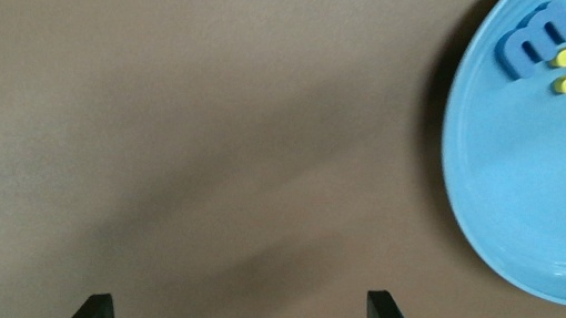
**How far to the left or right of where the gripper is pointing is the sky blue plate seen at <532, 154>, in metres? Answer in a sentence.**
The sideways correction needed to align the end effector with the sky blue plate seen at <532, 154> is 0.154 m to the right.

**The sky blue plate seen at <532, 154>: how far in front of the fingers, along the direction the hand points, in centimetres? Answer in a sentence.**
In the pointing direction, the distance still to close between the jaws and the sky blue plate seen at <532, 154> is 7.2 cm.

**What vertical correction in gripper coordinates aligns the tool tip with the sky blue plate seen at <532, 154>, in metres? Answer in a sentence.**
In the end effector's frame, the vertical correction needed to align with the sky blue plate seen at <532, 154> is 0.045 m up.

